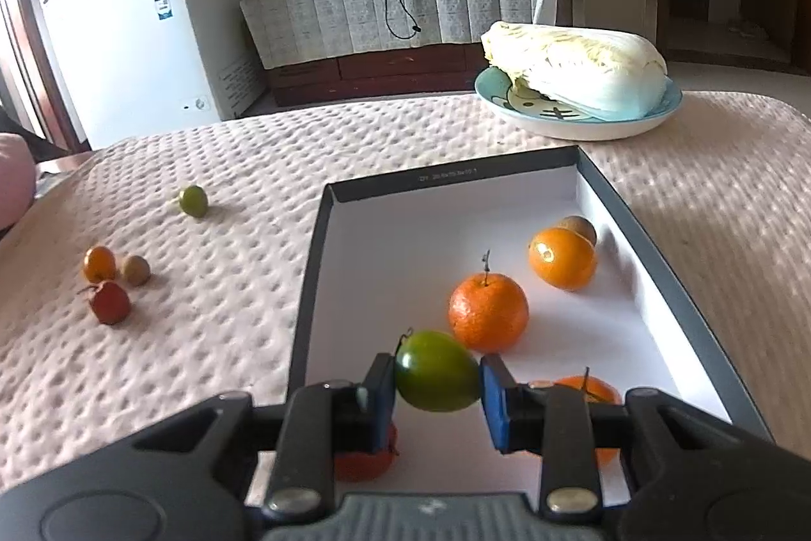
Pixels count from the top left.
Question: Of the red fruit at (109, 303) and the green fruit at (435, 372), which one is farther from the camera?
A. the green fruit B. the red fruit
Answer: B

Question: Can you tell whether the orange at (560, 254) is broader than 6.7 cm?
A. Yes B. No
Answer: B

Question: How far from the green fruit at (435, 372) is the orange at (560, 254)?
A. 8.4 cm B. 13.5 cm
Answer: B

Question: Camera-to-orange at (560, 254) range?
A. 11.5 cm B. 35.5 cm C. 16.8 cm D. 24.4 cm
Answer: D

